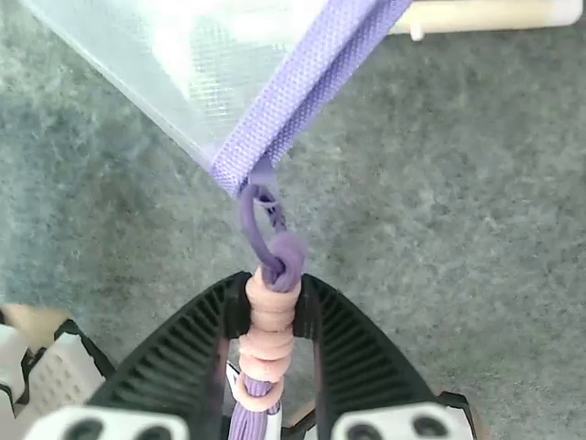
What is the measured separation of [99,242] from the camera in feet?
0.711

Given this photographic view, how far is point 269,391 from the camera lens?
0.124 m

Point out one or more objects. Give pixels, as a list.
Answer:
- pink pull cord (270,323)

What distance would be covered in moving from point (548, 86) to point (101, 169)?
0.210 metres

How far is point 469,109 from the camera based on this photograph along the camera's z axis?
0.187m

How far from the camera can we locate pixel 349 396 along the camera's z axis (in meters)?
0.083

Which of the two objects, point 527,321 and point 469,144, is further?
point 527,321

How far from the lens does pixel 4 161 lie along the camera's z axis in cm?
20.4

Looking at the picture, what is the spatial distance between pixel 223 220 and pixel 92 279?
8.2 centimetres

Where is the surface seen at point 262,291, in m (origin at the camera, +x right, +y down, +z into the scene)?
(-0.011, 0.019, 0.113)

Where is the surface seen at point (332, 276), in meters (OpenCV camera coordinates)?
(0.016, 0.030, 0.218)

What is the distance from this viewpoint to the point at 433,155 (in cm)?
19.4

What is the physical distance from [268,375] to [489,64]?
0.157 m

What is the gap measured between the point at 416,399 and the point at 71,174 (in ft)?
0.631

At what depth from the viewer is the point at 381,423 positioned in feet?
0.243

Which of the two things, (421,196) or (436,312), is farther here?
(436,312)

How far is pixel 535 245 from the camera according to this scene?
208 millimetres

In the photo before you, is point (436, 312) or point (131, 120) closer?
point (131, 120)
